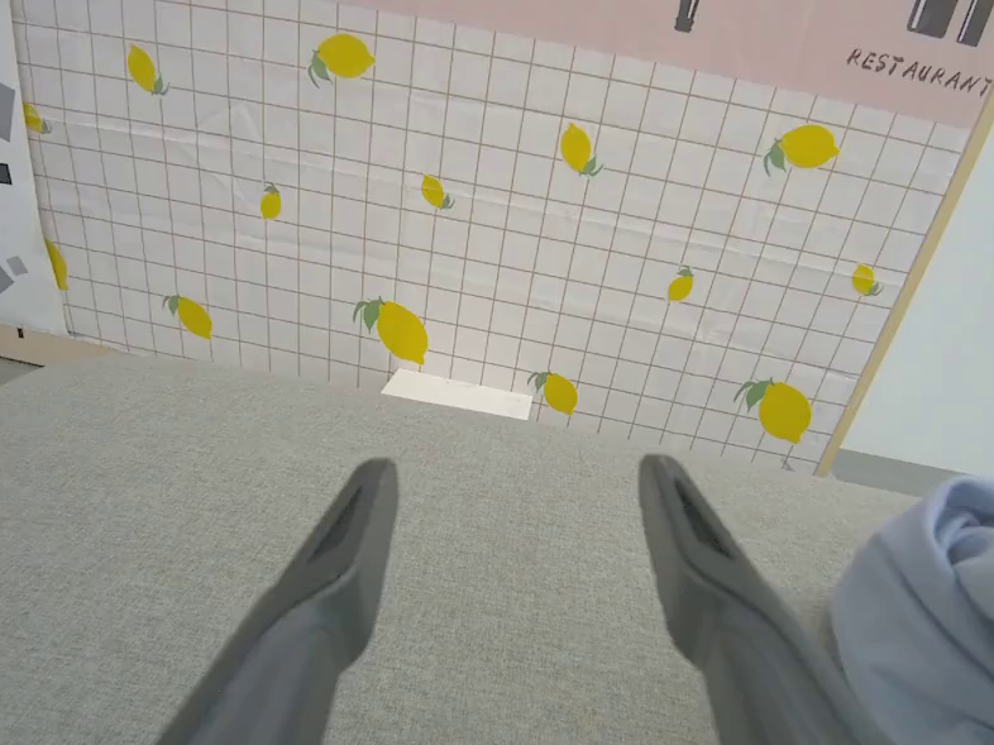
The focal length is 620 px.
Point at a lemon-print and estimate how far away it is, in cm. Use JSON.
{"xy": [404, 337], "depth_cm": 95.0}
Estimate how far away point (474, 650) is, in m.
0.245
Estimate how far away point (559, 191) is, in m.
0.823
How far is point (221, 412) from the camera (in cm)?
38.3
